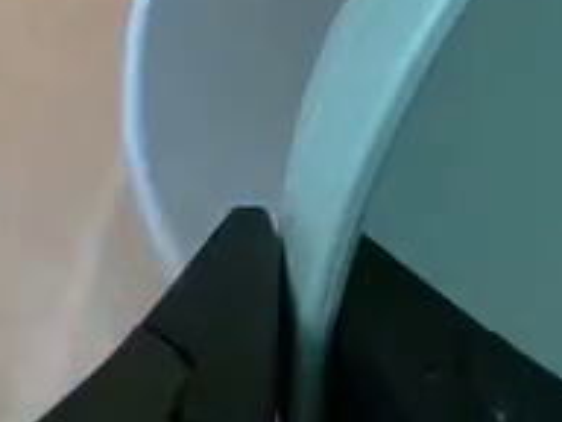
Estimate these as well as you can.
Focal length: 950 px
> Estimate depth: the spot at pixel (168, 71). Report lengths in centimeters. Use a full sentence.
The depth of the spot at pixel (168, 71) is 20.6 cm.
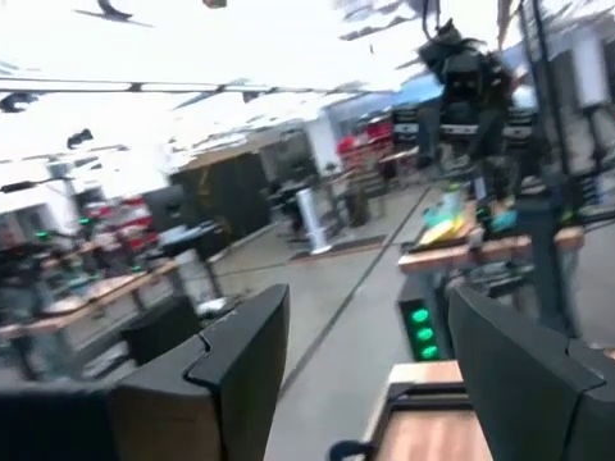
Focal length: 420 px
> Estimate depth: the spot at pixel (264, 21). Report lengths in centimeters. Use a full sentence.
The depth of the spot at pixel (264, 21) is 465.5 cm.
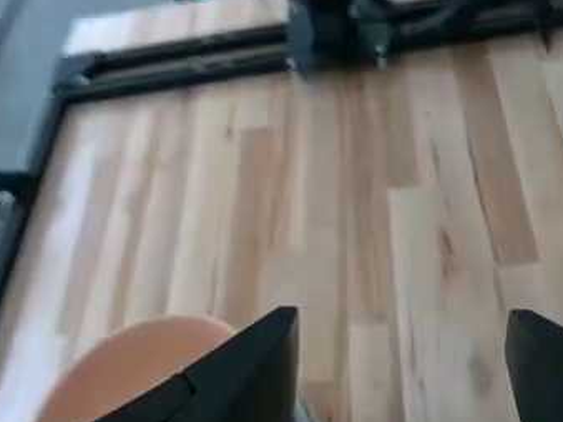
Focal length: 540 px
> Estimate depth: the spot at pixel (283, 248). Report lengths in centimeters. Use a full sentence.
The depth of the spot at pixel (283, 248) is 53.6 cm.
